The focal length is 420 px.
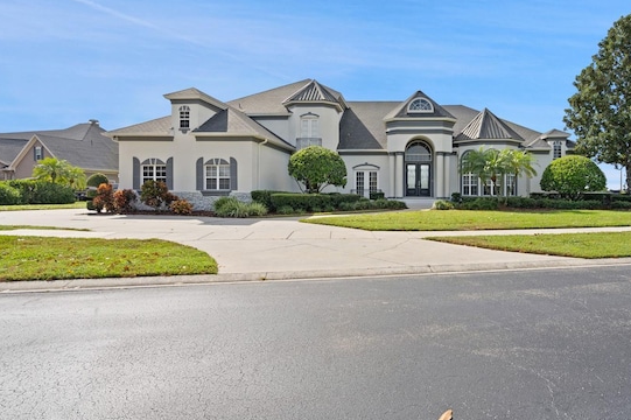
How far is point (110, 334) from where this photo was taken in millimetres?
5048

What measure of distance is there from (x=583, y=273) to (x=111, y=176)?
168 feet

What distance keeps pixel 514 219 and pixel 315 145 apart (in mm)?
15729

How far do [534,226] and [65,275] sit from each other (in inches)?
595

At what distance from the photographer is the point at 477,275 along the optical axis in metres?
8.01

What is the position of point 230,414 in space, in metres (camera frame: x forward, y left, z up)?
(3.27, 0.65, -1.56)

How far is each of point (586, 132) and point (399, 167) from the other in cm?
1464

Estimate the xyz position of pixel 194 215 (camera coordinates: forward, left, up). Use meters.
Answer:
(23.64, 6.73, -0.28)

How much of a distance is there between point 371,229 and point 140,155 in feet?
56.2

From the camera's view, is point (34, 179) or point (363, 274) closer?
point (363, 274)

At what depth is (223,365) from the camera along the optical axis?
412cm

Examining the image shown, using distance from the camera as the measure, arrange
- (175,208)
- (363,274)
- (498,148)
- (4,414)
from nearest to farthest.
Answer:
(4,414), (363,274), (175,208), (498,148)

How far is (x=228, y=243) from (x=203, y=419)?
8940 millimetres

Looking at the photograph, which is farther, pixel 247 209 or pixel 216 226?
pixel 247 209

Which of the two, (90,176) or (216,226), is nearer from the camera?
(216,226)

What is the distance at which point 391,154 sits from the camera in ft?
102

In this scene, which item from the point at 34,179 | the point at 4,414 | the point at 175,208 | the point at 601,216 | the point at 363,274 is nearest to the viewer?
the point at 4,414

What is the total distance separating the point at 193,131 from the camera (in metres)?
25.7

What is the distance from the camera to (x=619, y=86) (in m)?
30.1

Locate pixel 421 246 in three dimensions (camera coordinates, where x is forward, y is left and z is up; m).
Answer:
(11.19, -2.85, -0.98)

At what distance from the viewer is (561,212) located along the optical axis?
23.0 meters

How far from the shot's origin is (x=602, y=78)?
99.4 feet

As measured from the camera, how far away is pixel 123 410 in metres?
3.37
